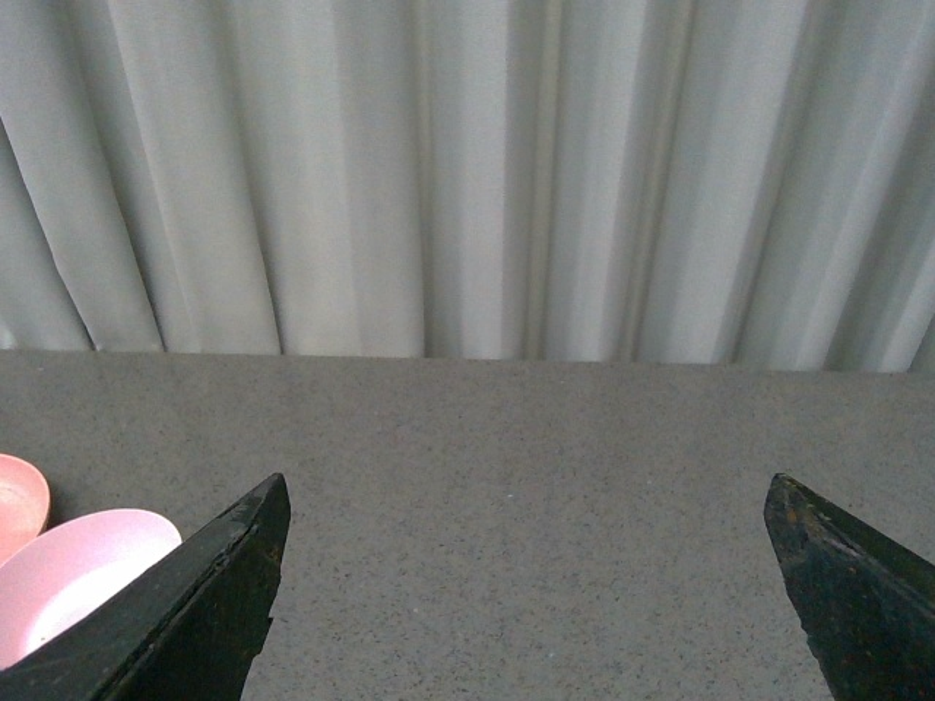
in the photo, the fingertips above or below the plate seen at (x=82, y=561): Above.
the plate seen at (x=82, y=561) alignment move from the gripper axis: 28.7cm left / 26.7cm down.
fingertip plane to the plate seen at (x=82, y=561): 21.0cm.
